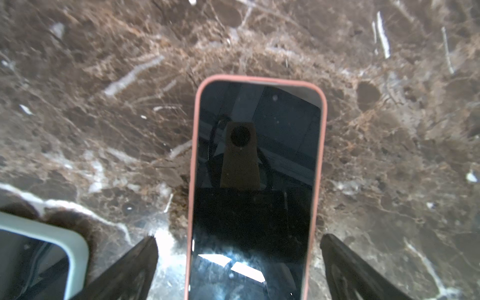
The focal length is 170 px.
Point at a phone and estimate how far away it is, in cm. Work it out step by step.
Position in the image: (260, 119)
Edge pixels: (189, 186), (318, 194)
Span in the image = √((318 - 189)² + (194 - 186)²) = 129 px
Real span ≈ 7.9 cm
Depth = focal length × real span / span in the image = 170 × 7.9 / 129 = 10.4 cm
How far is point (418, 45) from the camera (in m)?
0.104
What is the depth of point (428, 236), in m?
0.110
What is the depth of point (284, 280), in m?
0.106
